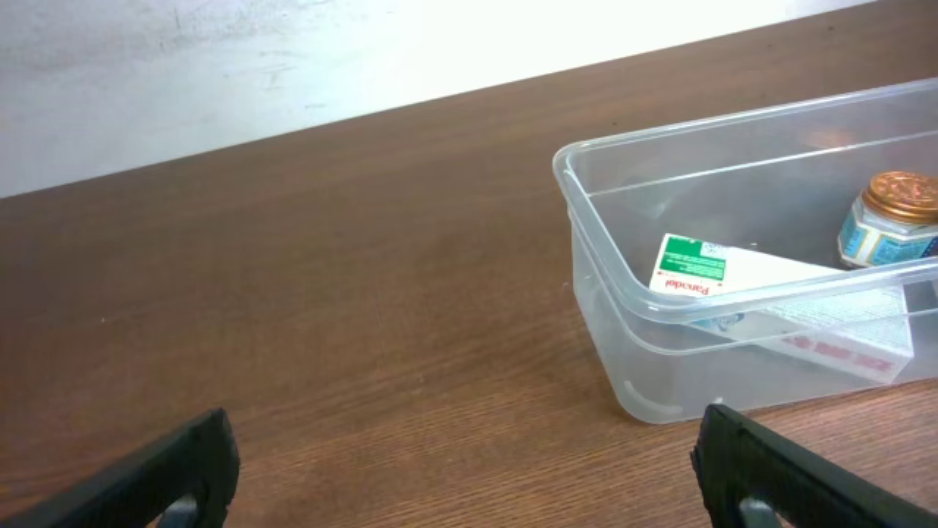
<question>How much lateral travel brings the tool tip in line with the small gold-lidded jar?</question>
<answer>Just about 237 mm to the right.</answer>
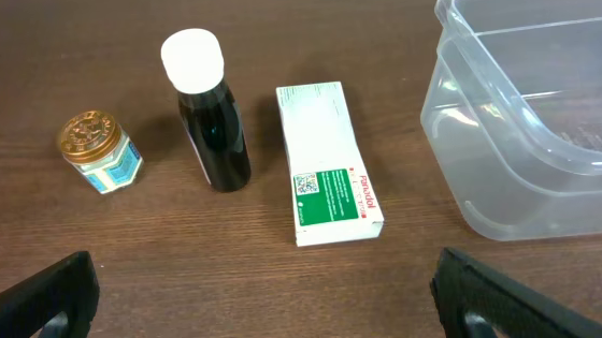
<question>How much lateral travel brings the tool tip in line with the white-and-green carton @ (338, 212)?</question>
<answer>Just about 40 mm to the right.</answer>
